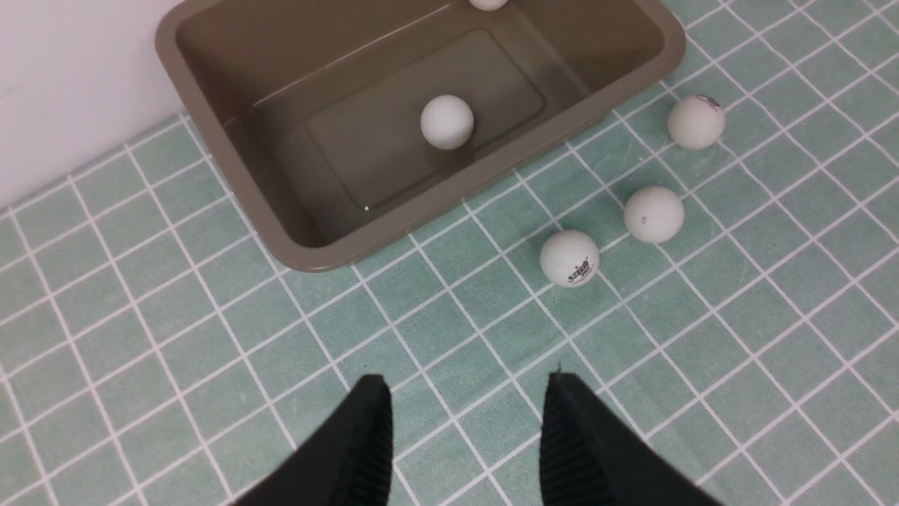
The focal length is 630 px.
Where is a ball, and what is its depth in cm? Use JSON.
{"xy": [697, 113], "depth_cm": 46.5}
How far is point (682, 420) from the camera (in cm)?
41.7
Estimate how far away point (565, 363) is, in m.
0.432
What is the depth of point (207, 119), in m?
0.411
